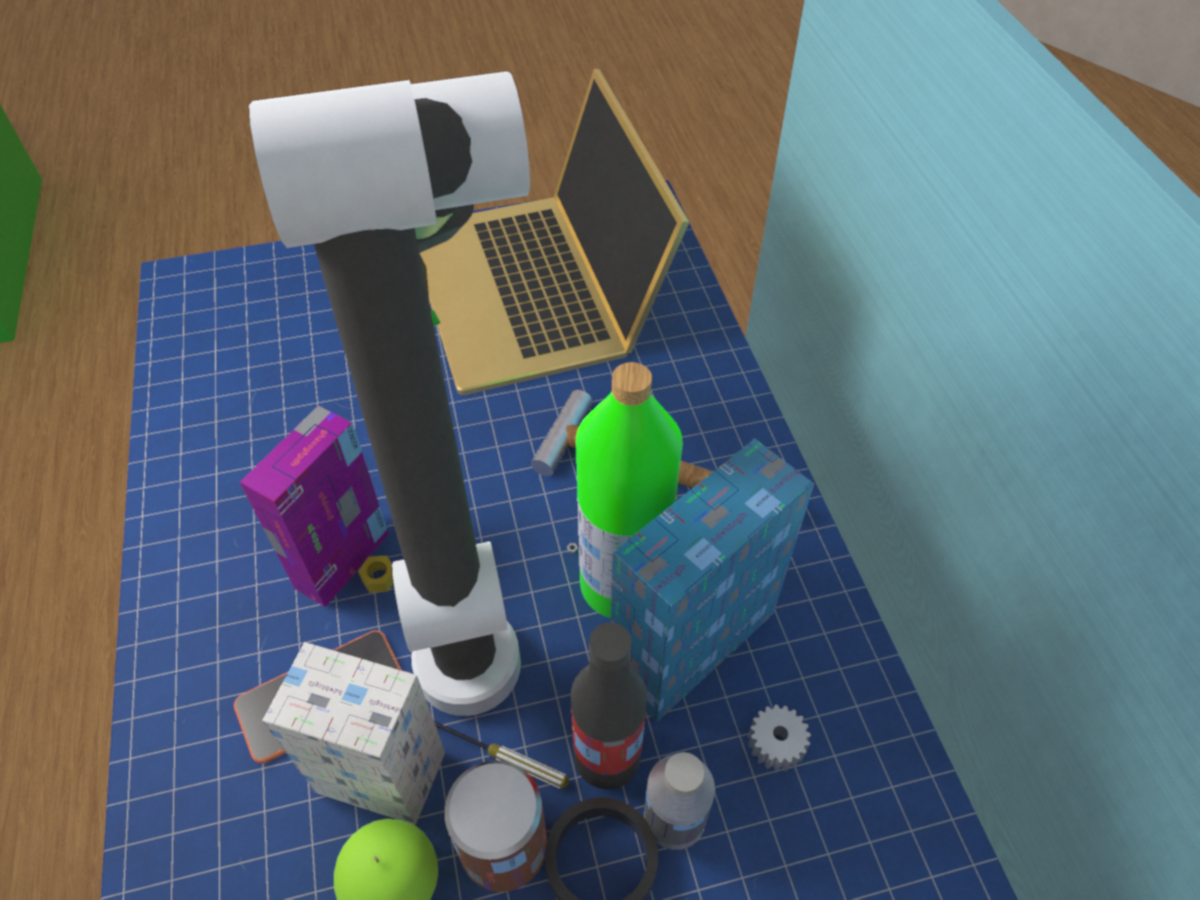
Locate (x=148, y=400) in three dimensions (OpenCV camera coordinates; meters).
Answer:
(-0.532, -0.058, 1.109)

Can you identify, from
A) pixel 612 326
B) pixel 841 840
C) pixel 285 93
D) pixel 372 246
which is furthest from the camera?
pixel 285 93

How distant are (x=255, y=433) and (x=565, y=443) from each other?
1.176 ft

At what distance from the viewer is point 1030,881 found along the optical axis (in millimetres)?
1093

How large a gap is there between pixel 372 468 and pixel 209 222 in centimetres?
186.6

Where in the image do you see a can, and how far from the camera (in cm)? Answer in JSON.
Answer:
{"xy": [497, 825], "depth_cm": 70.8}

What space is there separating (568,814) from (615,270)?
0.643m

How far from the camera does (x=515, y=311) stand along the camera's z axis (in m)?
1.183

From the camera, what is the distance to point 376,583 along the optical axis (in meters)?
0.940

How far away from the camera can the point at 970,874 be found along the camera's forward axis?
0.791m

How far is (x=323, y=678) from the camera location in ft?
2.358

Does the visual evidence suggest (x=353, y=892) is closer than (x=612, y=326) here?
Yes

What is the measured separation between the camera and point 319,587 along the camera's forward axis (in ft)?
3.007

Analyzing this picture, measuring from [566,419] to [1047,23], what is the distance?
9.604ft

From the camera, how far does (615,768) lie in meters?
0.792

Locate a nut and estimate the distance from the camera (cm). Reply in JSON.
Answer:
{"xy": [373, 567], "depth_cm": 96.2}

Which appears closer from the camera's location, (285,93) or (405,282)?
(405,282)

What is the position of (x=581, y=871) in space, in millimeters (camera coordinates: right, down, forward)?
(-16, 355, 792)

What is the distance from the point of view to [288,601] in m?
0.947
